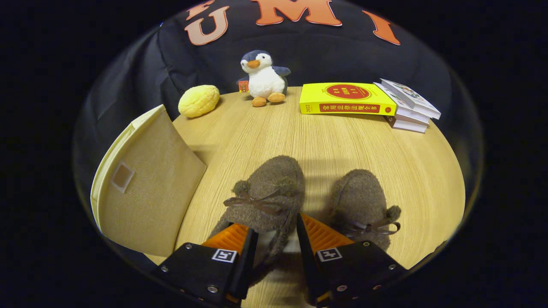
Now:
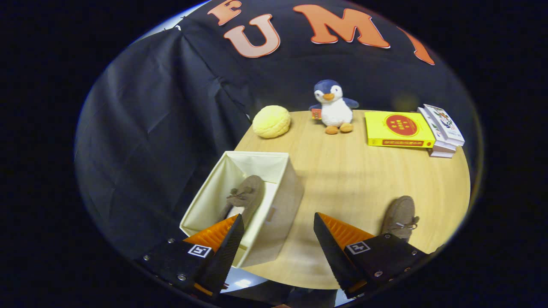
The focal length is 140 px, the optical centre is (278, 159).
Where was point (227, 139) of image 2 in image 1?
hidden
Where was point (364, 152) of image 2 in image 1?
[295, 121]
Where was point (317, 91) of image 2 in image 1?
[242, 61]
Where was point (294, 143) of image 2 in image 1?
[215, 118]
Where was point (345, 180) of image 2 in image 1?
[261, 152]
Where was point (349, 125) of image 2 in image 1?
[278, 95]
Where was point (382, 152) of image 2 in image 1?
[321, 120]
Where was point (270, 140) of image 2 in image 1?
[195, 119]
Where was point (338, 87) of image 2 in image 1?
[266, 55]
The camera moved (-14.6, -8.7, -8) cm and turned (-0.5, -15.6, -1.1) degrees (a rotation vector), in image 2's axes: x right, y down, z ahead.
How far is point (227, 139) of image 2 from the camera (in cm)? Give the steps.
In image 1: hidden, so can't triangulate
Estimated depth ≈ 92.2 cm
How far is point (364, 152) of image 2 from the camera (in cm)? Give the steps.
In image 1: (295, 121)
Lens distortion: too large to triangulate
Estimated depth ≈ 39.5 cm
